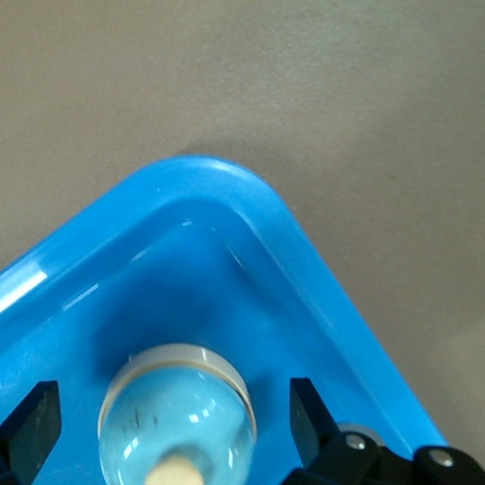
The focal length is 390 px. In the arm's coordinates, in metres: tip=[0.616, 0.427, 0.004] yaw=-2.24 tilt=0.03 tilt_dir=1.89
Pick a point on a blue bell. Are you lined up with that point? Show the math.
Blue bell: pixel (177, 424)
Spot straight below the gripper: (174, 386)
Gap right in the picture: about 0.003 m
Gap up in the picture: about 0.002 m
Picture right, in the arm's axes = (cos(yaw), sin(yaw)) = (cos(-2.24), sin(-2.24)) = (-0.620, -0.784)
Picture up, in the arm's axes = (-sin(yaw), cos(yaw)) = (0.784, -0.620)
Move = gap right * picture right + gap up * picture up = 0.003 * (-0.620, -0.784) + 0.002 * (0.784, -0.620) = (0.000, -0.004) m
New position = tip + move = (0.616, 0.427) + (0.000, -0.004) = (0.616, 0.423) m
Distance to move = sqrt(0.000^2 + (-0.004)^2) = 0.004 m
Lined up (within 0.02 m)? 0.004 < 0.02, so yes
